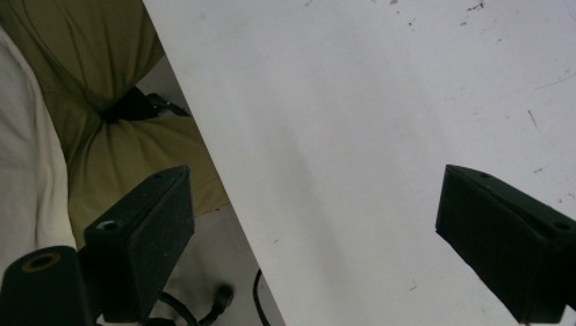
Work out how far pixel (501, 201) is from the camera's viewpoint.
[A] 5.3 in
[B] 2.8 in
[B]
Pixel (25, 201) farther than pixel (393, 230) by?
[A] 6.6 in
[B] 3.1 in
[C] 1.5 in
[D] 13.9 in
[B]
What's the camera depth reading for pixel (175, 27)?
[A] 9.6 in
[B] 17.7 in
[A]
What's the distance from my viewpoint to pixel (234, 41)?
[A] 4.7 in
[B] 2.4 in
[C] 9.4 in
[C]
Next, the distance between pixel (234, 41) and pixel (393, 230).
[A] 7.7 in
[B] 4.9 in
[A]
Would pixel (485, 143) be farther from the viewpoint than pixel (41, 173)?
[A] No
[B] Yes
[A]
